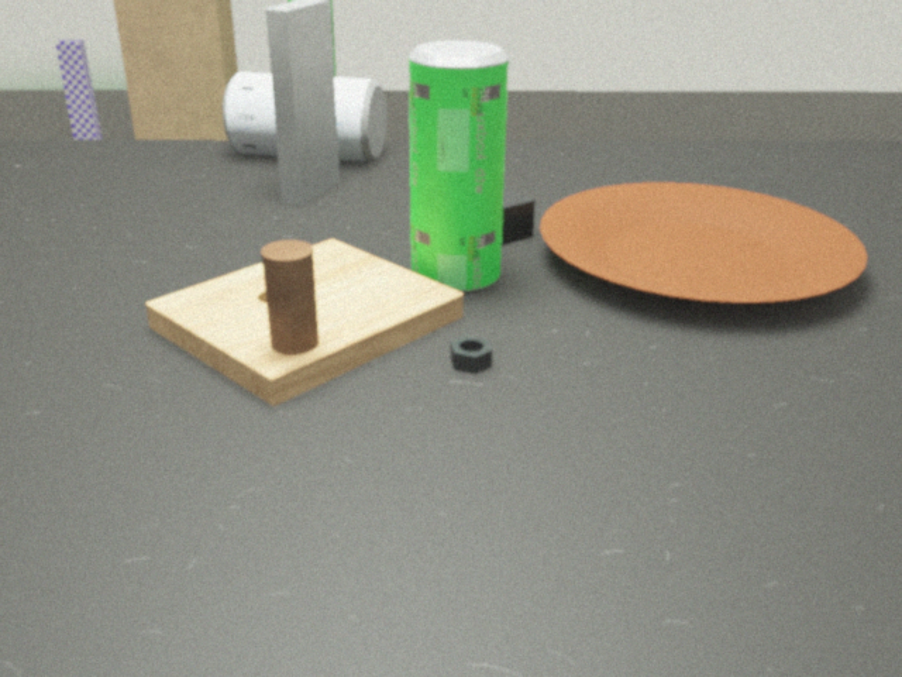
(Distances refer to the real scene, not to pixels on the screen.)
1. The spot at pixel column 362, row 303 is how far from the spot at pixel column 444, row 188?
8 cm
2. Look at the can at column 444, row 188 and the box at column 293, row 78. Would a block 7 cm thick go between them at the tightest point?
yes
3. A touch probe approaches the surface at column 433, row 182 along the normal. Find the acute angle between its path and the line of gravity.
90°
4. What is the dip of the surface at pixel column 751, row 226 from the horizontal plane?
22°
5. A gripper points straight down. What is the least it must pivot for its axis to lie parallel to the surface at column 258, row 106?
26°
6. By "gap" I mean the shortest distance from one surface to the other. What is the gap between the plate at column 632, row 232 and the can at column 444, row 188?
3 cm
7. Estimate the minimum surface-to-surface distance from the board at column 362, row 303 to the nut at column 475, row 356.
3 cm
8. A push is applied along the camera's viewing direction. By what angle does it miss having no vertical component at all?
28°
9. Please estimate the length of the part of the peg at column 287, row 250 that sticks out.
5 cm
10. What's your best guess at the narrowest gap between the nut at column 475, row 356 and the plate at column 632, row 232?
9 cm
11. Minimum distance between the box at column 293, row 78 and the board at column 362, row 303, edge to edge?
10 cm
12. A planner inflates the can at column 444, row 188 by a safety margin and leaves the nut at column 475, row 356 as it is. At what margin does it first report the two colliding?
6 cm
